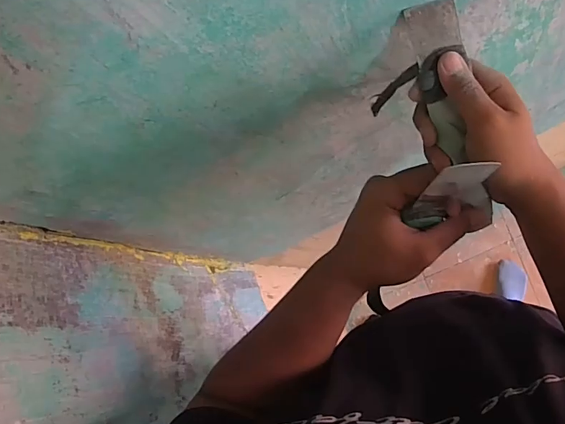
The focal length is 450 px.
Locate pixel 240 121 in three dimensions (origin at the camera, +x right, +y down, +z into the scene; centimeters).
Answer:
(-3.3, -6.9, 34.0)

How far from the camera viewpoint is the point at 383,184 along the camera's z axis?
32.3 centimetres

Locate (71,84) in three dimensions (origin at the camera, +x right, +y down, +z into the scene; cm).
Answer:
(-12.4, -6.9, 22.8)

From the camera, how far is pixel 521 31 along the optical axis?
318mm

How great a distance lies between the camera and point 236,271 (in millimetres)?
807

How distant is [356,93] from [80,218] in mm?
294

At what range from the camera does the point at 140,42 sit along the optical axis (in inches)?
8.65

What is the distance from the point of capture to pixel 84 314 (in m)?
0.432

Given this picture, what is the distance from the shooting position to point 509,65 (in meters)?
0.376

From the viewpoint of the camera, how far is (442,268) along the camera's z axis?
1.268 metres

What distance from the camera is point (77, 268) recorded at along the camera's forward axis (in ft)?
1.464

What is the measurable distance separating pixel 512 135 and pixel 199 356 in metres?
0.506

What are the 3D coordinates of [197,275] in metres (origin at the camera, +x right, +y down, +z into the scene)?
(-0.133, 0.101, 0.678)

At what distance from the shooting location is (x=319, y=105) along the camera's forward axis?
355 millimetres
